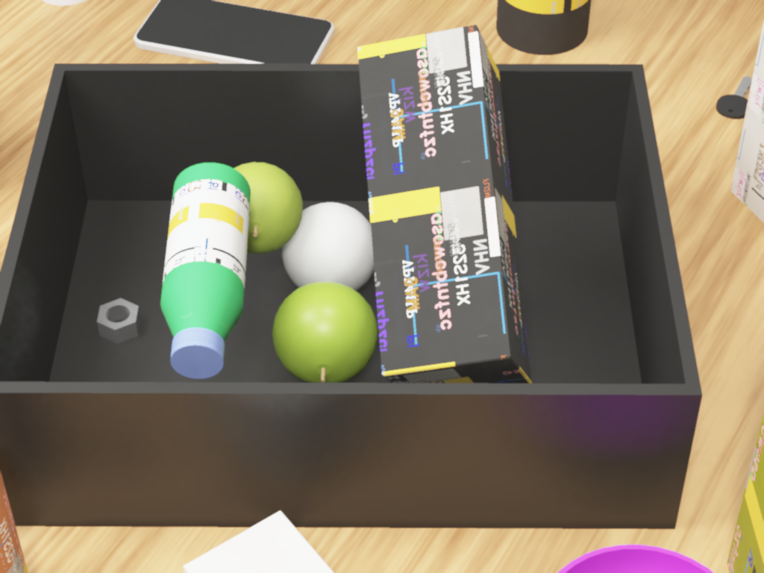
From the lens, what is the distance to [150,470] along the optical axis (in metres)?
0.915

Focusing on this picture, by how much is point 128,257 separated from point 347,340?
0.210m

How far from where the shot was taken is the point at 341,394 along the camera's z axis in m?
0.867

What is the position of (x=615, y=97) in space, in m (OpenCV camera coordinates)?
(0.160, -0.129, 1.089)

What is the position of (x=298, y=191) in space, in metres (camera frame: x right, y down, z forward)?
(-0.055, -0.062, 1.035)

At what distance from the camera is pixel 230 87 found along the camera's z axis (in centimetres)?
108.7

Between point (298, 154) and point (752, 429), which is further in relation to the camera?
point (298, 154)

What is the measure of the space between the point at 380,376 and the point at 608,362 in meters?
0.150

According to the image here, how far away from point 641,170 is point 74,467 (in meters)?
0.406

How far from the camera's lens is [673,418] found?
2.884ft

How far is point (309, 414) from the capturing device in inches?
34.62

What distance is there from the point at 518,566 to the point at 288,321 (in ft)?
0.680

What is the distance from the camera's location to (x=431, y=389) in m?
0.869

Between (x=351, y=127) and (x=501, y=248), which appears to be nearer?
(x=501, y=248)

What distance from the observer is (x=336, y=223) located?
1045 millimetres

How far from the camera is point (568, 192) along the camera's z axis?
3.773 ft

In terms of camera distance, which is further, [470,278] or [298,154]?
[298,154]
